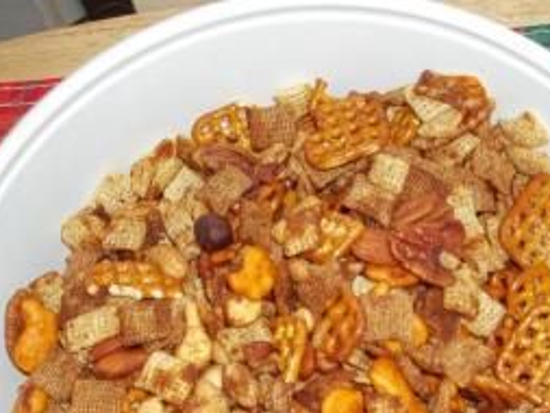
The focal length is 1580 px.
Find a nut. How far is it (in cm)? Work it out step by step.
Pixel: (29, 331)
Opposite edges: (27, 292), (31, 370)
Size in the image = √((31 - 27)² + (370 - 292)²) = 78 px
Physical size ≈ 2.3 cm
Depth = focal length × physical size / size in the image = 1580 × 2.3 / 78 = 46.6 cm
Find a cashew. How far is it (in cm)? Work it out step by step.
Pixel: (194, 338)
Opposite edges: (188, 298), (198, 366)
Size in the image = √((198 - 188)² + (366 - 298)²) = 69 px
Physical size ≈ 2.0 cm
Depth = focal length × physical size / size in the image = 1580 × 2.0 / 69 = 45.8 cm
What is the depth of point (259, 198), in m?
0.474
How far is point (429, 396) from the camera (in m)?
0.463
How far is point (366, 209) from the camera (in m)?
0.474
